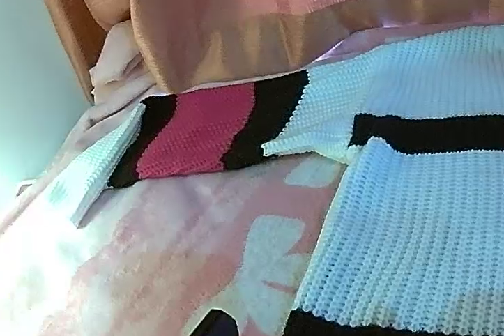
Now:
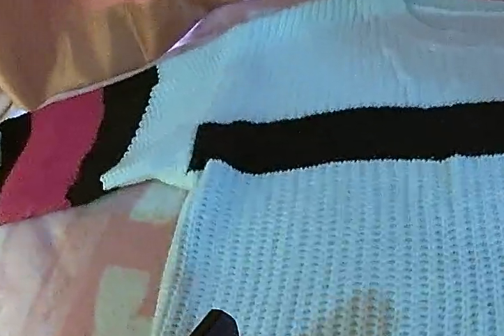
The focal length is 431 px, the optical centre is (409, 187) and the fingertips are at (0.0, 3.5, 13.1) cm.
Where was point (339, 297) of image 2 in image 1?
[482, 244]
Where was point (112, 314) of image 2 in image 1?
[262, 252]
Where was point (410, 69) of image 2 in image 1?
out of view
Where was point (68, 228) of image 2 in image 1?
[217, 186]
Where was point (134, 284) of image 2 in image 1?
[288, 229]
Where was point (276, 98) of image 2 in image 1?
[420, 102]
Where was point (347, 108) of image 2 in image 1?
[481, 114]
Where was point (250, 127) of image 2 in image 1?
[400, 121]
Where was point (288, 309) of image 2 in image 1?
[438, 252]
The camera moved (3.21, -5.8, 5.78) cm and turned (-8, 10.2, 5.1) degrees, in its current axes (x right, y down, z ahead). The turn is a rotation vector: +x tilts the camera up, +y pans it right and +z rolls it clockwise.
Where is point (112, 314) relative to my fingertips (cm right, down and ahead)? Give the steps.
Match in image 1: (262, 252)
Lens distortion: too large to triangulate
Depth by eye ≈ 20.2 cm
Right of the camera ≈ -17.6 cm
Down from the camera ≈ 7.5 cm
From the fingertips = (right, down, depth) − fingertips = (-17.6, 7.5, 20.2) − (0.0, 3.5, 13.1) = (-17.6, 4.0, 7.1) cm
Between the fingers? no
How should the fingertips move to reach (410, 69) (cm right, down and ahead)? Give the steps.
Match in image 1: out of view, so can't triangulate
Depth by eye ≈ 30.4 cm
Right of the camera ≈ 0.1 cm
Down from the camera ≈ -8.6 cm
From the fingertips = (right, down, depth) − fingertips = (0.1, -8.6, 30.4) − (0.0, 3.5, 13.1) = (0.1, -12.1, 17.3) cm
Between the fingers? no
